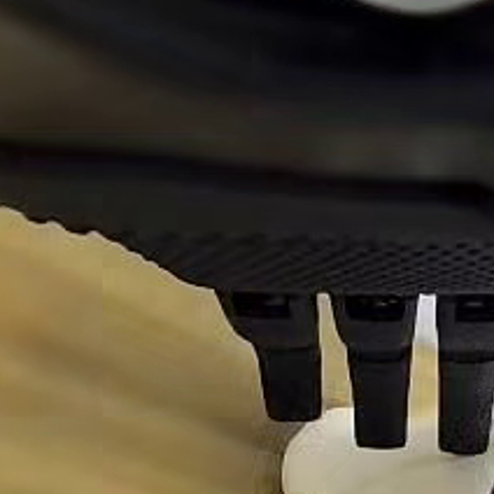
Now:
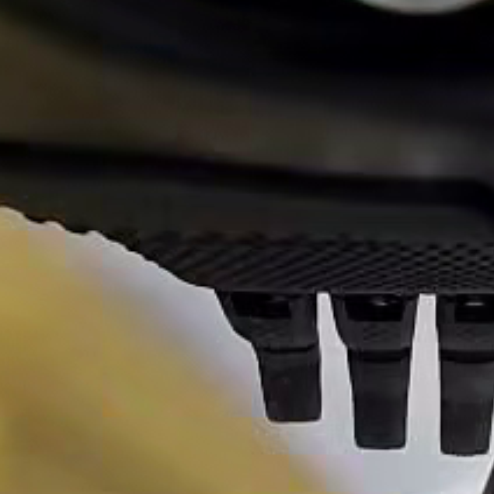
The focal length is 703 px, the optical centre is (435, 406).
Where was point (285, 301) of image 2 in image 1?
on the gripper
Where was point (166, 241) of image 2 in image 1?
on the gripper
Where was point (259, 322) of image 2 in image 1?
on the gripper
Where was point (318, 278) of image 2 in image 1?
on the gripper
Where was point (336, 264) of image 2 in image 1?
on the gripper
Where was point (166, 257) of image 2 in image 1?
on the gripper
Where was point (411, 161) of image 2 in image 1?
on the gripper
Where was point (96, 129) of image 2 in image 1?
on the gripper
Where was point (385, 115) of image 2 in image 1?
on the gripper
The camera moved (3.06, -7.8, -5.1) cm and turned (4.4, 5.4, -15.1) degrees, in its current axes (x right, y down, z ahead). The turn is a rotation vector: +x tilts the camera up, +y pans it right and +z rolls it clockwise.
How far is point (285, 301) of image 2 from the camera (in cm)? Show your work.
Match in image 1: it moves with the camera, so can't triangulate
Depth ≈ 12.7 cm
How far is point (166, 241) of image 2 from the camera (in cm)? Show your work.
Match in image 1: it moves with the camera, so can't triangulate
Depth ≈ 7.7 cm
